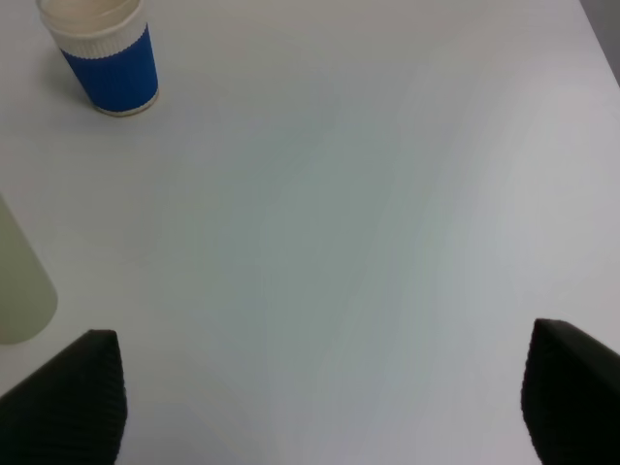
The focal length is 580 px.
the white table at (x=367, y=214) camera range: 0.42 m
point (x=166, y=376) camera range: 0.36 m
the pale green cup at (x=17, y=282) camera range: 0.34 m
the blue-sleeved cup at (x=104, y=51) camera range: 0.42 m
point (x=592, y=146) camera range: 0.46 m
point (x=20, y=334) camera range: 0.37 m
